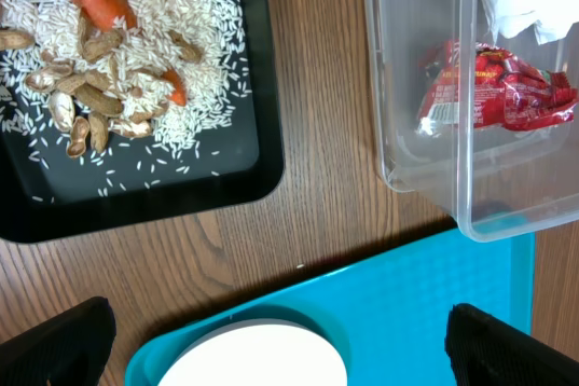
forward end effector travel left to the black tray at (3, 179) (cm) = 13.6
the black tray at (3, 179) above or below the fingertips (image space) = above
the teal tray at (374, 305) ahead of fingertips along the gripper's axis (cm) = 19.2
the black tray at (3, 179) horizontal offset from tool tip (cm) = left 18.1
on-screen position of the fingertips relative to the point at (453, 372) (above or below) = above
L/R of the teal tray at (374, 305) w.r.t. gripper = right
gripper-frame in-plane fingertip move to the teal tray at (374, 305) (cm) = right 9.2, down 18.1
